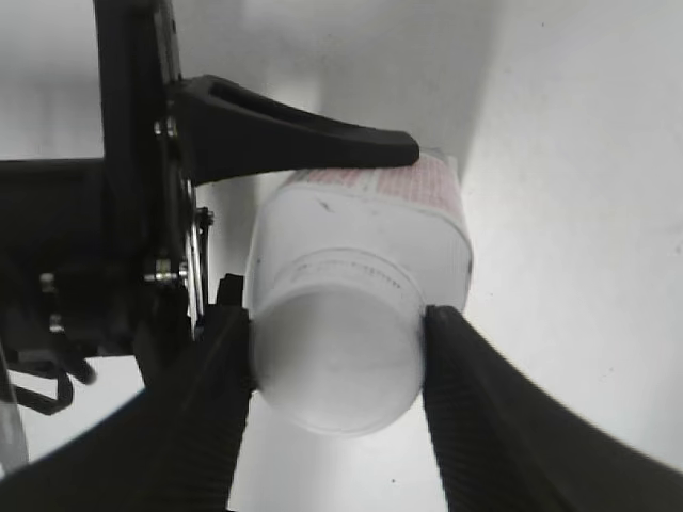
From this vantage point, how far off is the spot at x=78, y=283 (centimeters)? approximately 12.9 cm
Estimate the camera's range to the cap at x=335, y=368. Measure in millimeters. approximately 107 mm
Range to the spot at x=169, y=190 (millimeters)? approximately 145 mm
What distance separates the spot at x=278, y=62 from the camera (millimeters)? approximately 210 mm
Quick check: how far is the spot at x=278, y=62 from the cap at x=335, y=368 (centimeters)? approximately 14.4 cm
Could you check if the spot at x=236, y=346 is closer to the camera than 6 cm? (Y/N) N
